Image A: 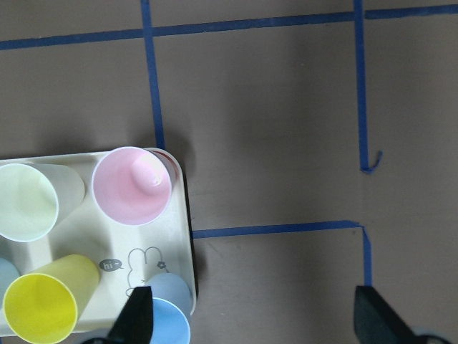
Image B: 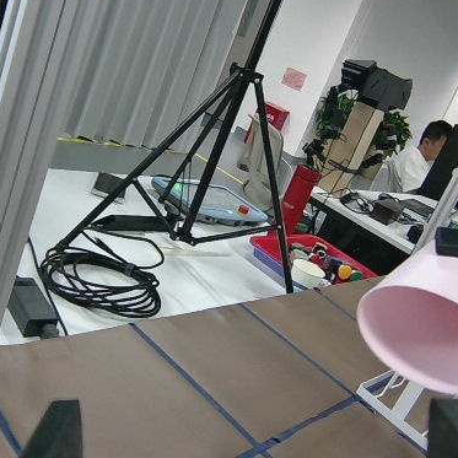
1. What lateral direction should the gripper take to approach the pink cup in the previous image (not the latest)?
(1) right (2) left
2
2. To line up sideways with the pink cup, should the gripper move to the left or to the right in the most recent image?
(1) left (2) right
2
